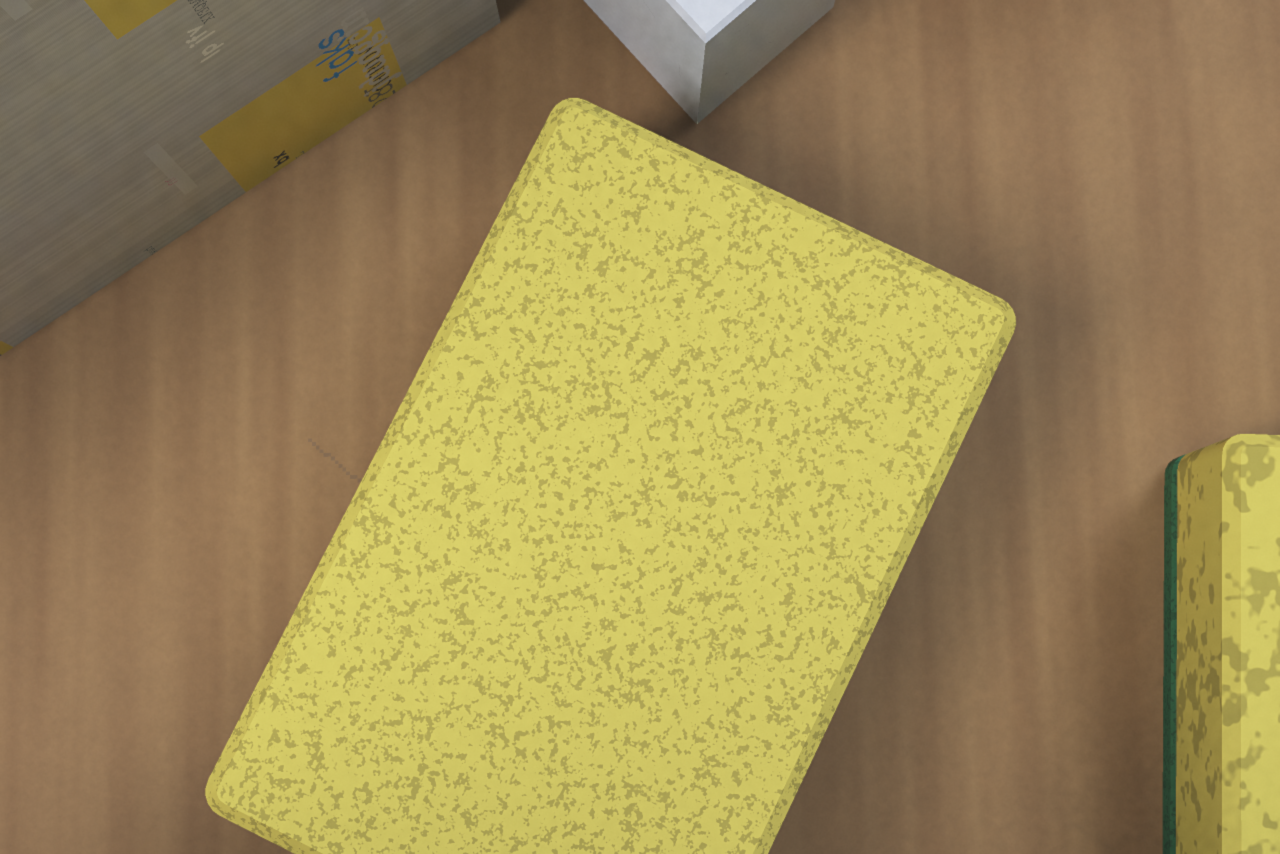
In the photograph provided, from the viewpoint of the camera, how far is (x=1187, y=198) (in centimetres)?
28.8

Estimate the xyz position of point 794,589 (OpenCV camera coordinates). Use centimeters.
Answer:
(2.1, 2.2, 24.1)

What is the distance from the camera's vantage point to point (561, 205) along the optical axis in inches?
9.74

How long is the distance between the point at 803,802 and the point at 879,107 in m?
0.111

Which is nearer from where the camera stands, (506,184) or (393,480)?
(393,480)

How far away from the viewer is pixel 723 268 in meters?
0.246

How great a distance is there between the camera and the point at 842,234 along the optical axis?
0.247 metres

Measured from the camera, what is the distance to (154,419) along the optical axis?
0.930 ft

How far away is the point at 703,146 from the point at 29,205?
10.5cm

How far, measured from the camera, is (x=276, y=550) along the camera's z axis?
28.1 centimetres

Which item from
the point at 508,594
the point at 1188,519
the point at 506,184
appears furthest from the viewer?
the point at 506,184

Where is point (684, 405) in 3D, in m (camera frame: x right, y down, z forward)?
(0.006, -0.003, 0.244)

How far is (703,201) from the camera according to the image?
0.247 meters

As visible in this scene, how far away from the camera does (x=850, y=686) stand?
27.8cm

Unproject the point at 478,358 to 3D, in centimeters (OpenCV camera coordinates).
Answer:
(-2.2, -0.9, 24.5)

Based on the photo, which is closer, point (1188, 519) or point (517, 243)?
point (517, 243)

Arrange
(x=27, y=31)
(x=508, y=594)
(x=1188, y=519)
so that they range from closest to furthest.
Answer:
(x=27, y=31) < (x=508, y=594) < (x=1188, y=519)

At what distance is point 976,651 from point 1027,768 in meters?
0.019

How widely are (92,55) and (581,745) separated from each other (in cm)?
10.7

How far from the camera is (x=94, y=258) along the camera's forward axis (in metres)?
0.273

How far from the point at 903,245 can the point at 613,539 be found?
0.256ft
